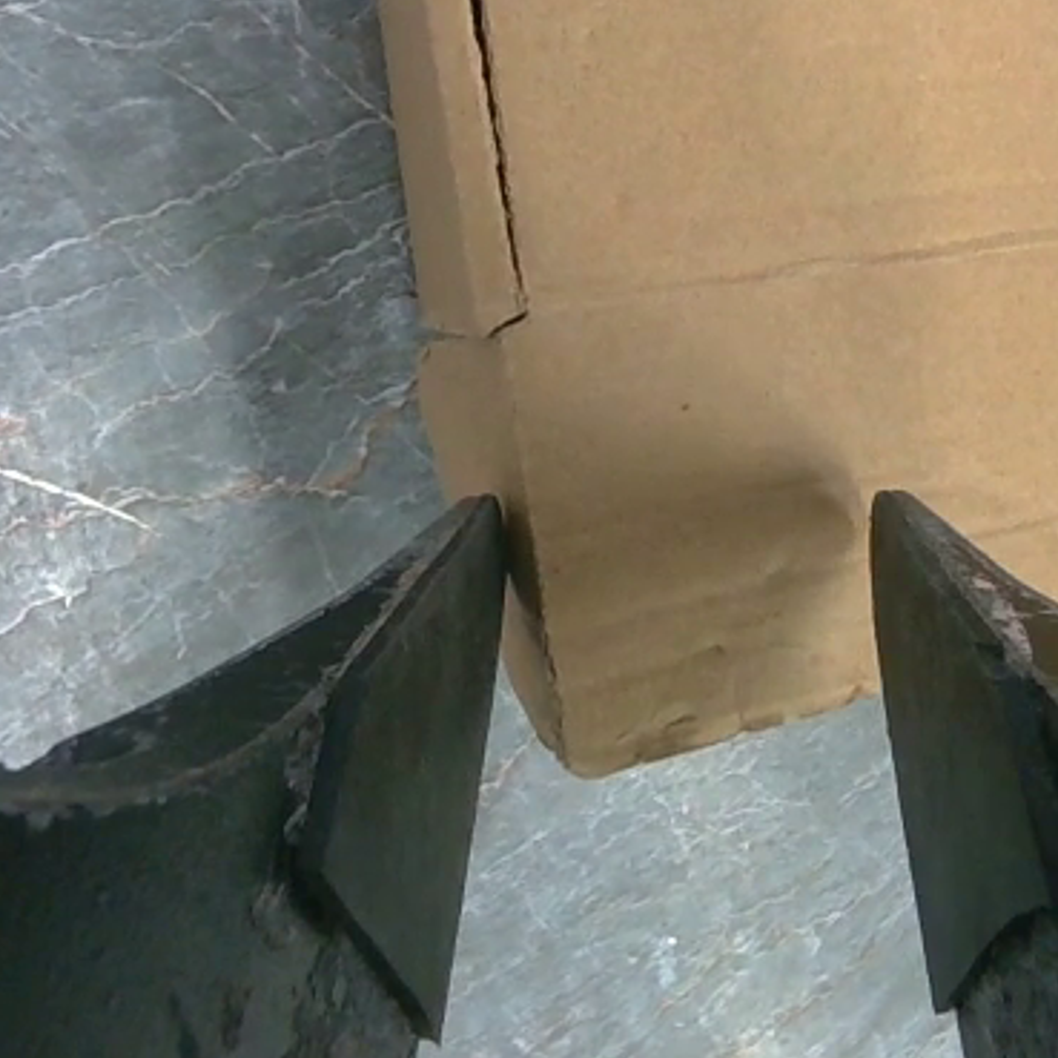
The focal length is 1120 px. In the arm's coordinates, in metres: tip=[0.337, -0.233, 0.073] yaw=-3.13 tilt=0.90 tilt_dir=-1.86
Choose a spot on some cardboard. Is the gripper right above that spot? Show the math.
Cardboard: at (1033, 113)
Going straight down, the gripper lands at: (673, 521)
Offset right in the picture ≈ 0.055 m
Offset up in the picture ≈ 0.056 m
Picture right, in the arm's axes = (cos(yaw), sin(yaw)) = (cos(-3.13), sin(-3.13)) = (-1.000, -0.012)
Picture up, in the arm's axes = (-sin(yaw), cos(yaw)) = (0.012, -1.000)
Move = offset right × picture right + offset up × picture up = 0.055 × (-1.000, -0.012) + 0.056 × (0.012, -1.000) = (-0.054, -0.057) m
Target = tip + move = (0.337, -0.233) + (-0.054, -0.057) = (0.283, -0.290) m
Distance to move = √((-0.054)² + (-0.057)²) = 0.079 m
Lined up (within 0.02 m)? 0.079 ≥ 0.02, so no
